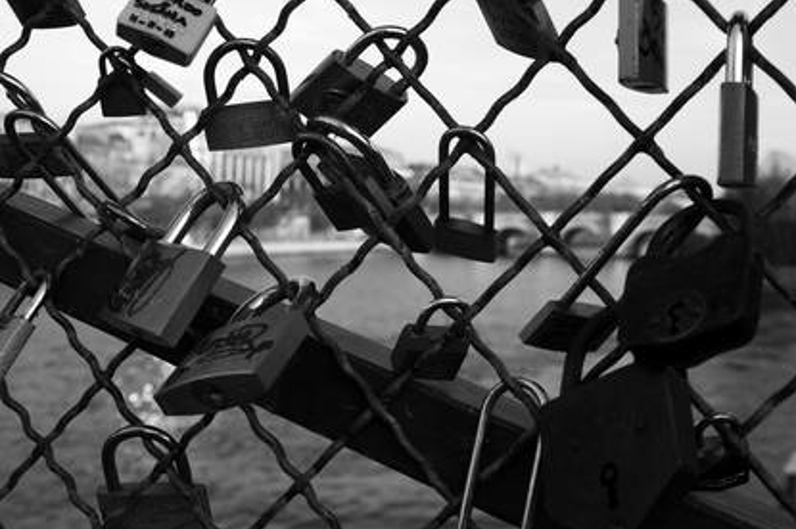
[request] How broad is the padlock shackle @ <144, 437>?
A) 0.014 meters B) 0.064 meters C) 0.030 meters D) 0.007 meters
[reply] C)
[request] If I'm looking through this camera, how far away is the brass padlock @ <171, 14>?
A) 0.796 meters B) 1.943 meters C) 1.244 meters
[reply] A)
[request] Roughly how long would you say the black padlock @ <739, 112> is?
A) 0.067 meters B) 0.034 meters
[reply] A)
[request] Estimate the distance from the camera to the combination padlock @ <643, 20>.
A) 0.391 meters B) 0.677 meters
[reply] B)
